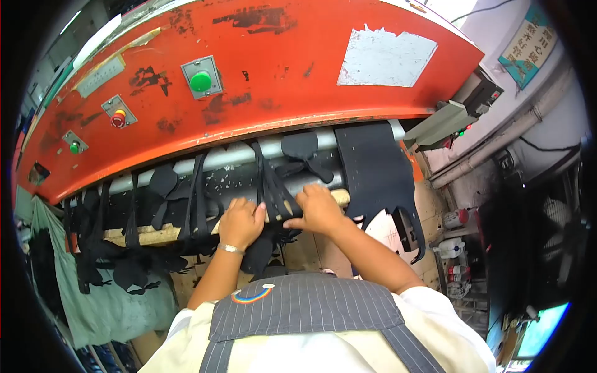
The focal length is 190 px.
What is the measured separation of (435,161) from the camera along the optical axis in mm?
1561

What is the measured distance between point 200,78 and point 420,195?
2.067 meters

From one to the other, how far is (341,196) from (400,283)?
0.839ft

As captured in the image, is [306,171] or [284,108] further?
[306,171]

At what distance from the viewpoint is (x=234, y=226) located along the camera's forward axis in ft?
1.211

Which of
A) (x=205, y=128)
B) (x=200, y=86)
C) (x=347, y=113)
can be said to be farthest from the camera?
(x=347, y=113)

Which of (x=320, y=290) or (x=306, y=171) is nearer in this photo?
(x=320, y=290)

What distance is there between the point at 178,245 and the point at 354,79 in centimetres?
58.9

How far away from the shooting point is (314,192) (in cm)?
42.5

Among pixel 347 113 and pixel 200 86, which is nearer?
pixel 200 86

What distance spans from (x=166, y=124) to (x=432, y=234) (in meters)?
2.101

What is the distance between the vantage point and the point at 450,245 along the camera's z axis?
134.3 centimetres

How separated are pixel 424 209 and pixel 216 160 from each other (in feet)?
6.290

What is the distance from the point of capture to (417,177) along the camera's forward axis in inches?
67.87

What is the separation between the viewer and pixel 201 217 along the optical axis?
1.305 ft

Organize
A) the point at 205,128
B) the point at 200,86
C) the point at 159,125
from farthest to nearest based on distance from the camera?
the point at 205,128, the point at 159,125, the point at 200,86

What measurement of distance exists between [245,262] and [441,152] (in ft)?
6.047

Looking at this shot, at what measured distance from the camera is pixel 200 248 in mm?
435

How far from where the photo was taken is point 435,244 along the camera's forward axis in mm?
1480

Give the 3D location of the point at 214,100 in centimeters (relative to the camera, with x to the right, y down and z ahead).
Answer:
(-18.4, -16.4, 34.0)

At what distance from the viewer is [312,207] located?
396 millimetres

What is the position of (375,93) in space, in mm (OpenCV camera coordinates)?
(190, -227, 440)

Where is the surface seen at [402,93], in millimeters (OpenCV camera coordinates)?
(288, -248, 455)
